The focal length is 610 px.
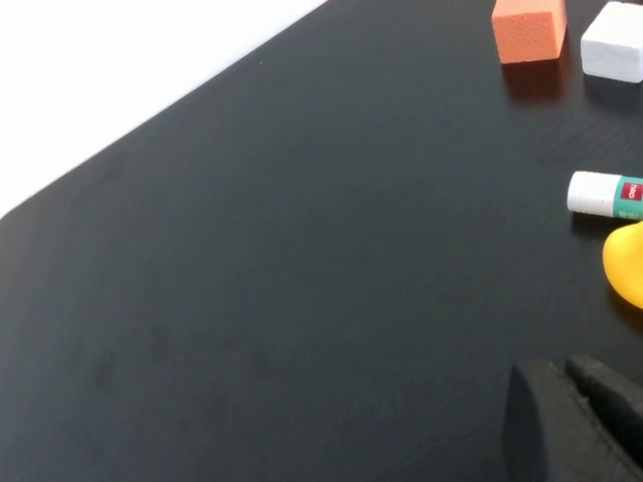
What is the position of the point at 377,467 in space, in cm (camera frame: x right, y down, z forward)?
(2.3, 9.7, 26.9)

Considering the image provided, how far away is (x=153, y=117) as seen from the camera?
54.7 cm

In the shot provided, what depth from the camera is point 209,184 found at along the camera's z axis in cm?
44.9

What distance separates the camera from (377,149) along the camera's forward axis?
39.8cm

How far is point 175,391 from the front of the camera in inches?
13.53

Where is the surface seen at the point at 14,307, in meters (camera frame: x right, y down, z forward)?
(-0.230, 0.045, 0.459)

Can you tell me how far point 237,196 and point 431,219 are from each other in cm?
14.9

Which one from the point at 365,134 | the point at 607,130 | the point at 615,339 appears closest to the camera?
the point at 615,339

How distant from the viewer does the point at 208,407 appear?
328 mm

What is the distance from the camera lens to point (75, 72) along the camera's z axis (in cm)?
50.2

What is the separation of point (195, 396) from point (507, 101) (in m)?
0.253

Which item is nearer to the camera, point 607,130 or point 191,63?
point 607,130

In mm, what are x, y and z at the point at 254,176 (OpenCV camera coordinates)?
(-49, -50, 433)

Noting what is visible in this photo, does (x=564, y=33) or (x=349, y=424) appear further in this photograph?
(x=564, y=33)

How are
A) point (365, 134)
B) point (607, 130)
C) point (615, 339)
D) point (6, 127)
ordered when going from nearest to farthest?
point (615, 339) < point (607, 130) < point (365, 134) < point (6, 127)

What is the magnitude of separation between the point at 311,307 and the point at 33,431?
18.8cm

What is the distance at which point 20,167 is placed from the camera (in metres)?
0.528

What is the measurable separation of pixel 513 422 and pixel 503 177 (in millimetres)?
247

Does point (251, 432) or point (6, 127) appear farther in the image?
point (6, 127)

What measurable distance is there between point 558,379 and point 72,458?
0.318 m

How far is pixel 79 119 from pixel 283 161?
0.209m

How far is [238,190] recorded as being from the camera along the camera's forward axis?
0.431 metres

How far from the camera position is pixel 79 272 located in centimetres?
44.9
